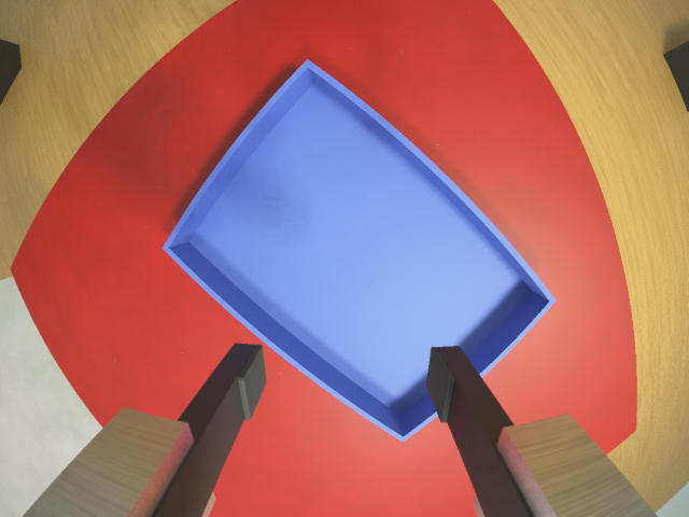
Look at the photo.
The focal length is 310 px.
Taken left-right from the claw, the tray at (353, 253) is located 0.2 in to the right.
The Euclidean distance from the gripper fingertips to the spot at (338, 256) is 5.4 in.
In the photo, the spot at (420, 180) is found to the right of the gripper.
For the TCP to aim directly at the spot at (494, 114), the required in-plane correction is 4.7 in to the right and 5.3 in up.
